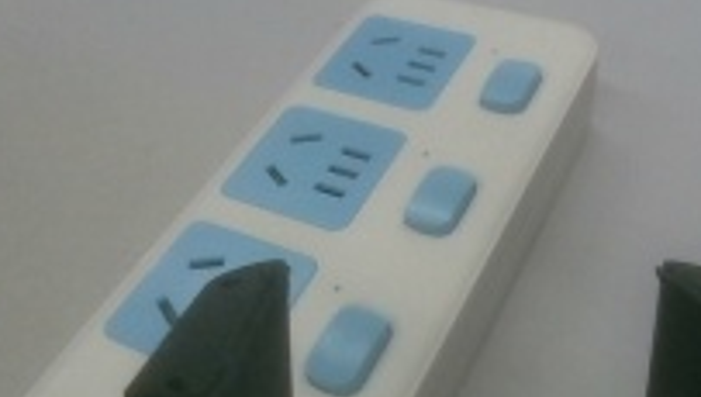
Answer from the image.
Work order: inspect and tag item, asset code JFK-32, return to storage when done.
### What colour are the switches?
Light blue

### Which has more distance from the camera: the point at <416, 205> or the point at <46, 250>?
The point at <46, 250>

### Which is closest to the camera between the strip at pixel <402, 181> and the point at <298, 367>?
The point at <298, 367>

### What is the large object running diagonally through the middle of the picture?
A power strip

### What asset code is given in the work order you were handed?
JFK-32

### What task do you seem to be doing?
I seem to be reaching toward an object on the surface with my gripper, perhaps to press or grasp it.

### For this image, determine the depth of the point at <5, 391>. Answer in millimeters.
185mm

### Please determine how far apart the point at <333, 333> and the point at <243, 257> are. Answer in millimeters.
30mm

